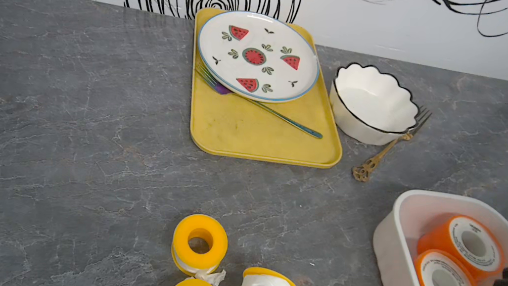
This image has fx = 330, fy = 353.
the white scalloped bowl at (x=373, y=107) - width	133 millimeters
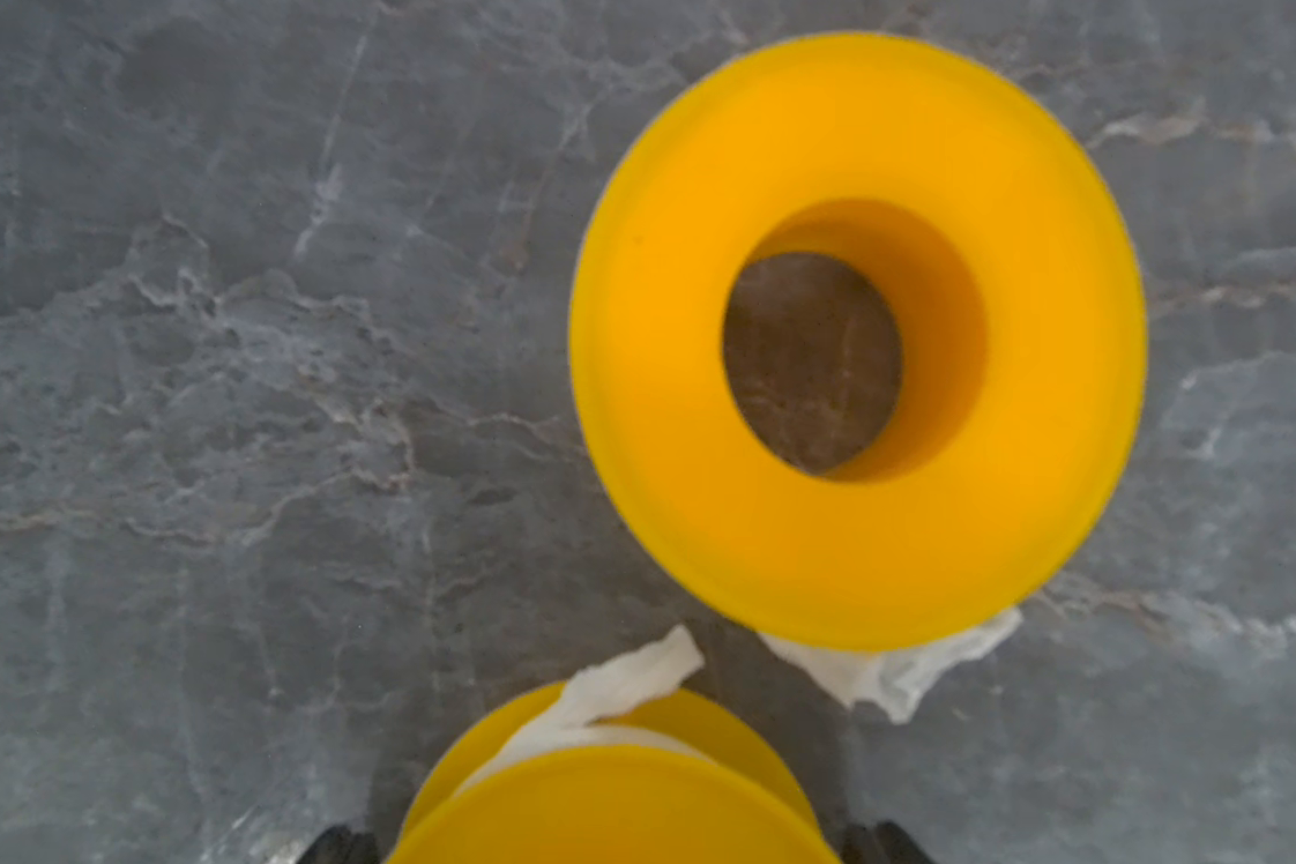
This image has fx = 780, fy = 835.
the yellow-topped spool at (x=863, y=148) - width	58 millimeters
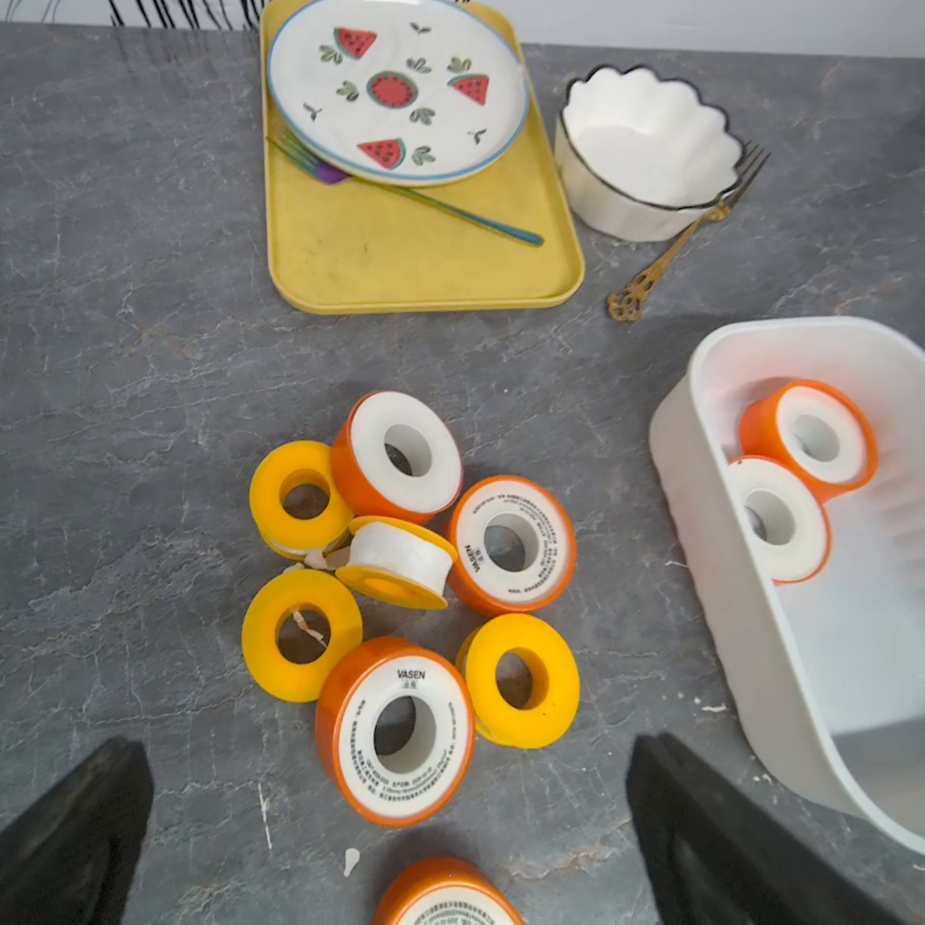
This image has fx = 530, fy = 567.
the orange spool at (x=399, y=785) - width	76 millimeters
